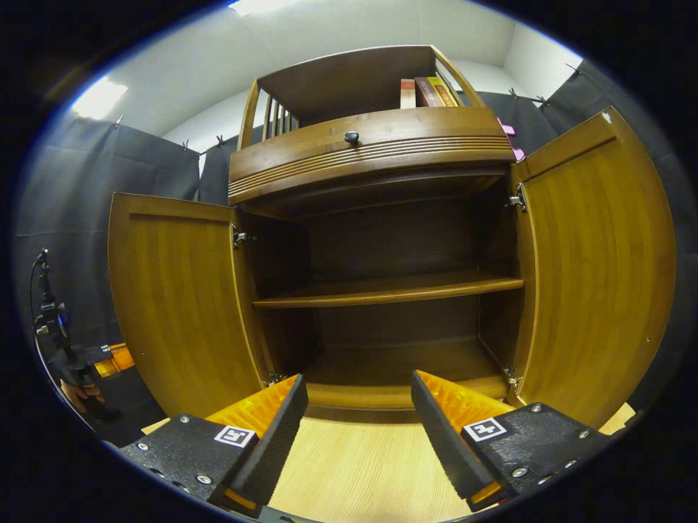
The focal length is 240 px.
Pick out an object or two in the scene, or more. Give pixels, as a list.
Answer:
- open shoe cabinet [383, 291]

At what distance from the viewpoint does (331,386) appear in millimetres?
574

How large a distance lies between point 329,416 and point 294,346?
278mm

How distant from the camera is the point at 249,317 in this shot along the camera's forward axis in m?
0.503

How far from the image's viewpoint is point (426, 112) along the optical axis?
352 millimetres

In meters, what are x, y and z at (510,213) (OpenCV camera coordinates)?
(0.322, -0.112, 0.377)

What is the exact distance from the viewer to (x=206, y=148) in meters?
1.241

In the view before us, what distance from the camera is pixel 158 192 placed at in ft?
3.161

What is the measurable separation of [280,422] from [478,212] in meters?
0.716

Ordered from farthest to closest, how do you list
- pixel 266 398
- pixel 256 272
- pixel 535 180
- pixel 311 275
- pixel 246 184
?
pixel 311 275
pixel 256 272
pixel 246 184
pixel 535 180
pixel 266 398

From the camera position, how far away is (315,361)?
0.765m

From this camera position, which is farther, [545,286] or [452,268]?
[452,268]

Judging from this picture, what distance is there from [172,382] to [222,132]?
5.579 ft

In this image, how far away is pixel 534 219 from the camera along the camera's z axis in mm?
290

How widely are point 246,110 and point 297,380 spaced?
780mm

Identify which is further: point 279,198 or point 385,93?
point 385,93

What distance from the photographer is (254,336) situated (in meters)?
0.508

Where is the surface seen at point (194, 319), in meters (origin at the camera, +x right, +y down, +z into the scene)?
(-0.283, 0.119, 0.346)
